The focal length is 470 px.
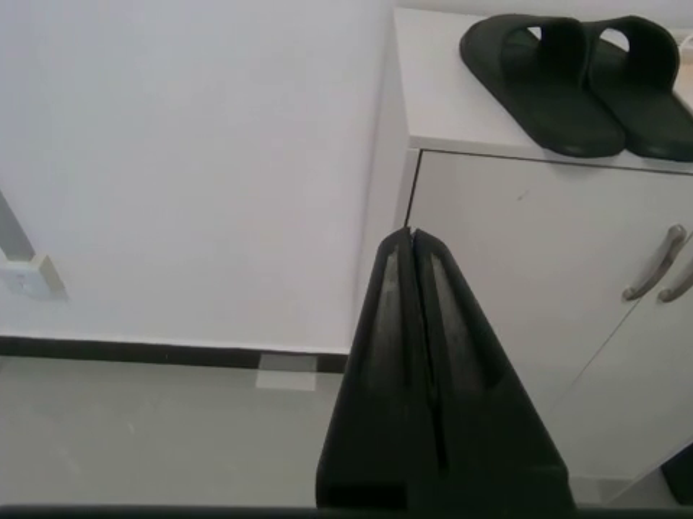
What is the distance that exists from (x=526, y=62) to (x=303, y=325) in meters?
0.545

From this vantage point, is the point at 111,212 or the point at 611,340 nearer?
the point at 611,340

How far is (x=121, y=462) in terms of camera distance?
73.9 centimetres

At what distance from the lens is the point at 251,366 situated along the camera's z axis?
84.7 cm

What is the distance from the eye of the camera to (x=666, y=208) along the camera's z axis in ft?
0.999

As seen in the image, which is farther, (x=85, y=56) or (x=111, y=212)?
(x=111, y=212)

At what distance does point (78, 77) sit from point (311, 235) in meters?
0.306

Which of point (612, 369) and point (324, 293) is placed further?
point (324, 293)

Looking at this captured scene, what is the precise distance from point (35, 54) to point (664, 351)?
26.44 inches

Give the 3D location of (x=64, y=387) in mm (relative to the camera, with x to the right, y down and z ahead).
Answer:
(-469, 213, 806)

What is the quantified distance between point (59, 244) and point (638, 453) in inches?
32.24

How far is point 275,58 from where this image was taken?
47.8 centimetres

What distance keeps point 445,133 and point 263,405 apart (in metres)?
0.661

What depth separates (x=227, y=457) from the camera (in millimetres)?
755

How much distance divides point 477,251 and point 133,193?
44.8 centimetres

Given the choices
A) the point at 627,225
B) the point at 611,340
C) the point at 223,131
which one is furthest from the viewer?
the point at 223,131

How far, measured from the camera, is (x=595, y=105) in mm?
294

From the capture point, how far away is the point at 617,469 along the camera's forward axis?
2.060 ft

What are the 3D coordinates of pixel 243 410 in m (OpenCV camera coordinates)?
(-0.174, 0.255, 0.806)

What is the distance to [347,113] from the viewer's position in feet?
1.671

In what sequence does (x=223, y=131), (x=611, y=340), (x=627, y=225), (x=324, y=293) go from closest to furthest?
1. (x=627, y=225)
2. (x=611, y=340)
3. (x=223, y=131)
4. (x=324, y=293)

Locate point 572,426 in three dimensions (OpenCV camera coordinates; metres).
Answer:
(0.264, 0.195, 0.535)

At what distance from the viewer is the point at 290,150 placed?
1.790 feet
